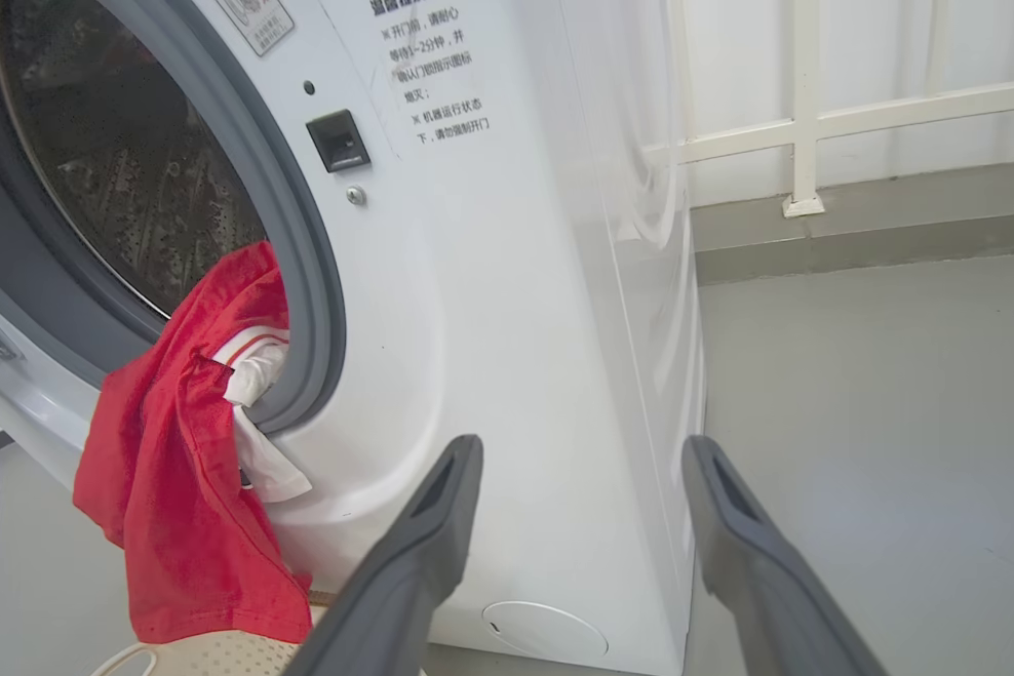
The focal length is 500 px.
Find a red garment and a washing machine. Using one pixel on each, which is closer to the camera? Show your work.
Red garment: pixel (162, 495), depth ~ 35.3 cm
Washing machine: pixel (427, 140), depth ~ 18.2 cm
Comparison: 18.2 < 35.3
Closer to the camera: washing machine
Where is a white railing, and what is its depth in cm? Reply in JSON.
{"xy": [796, 131], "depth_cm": 84.8}
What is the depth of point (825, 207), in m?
0.920
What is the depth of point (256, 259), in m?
0.393
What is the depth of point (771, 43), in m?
0.795
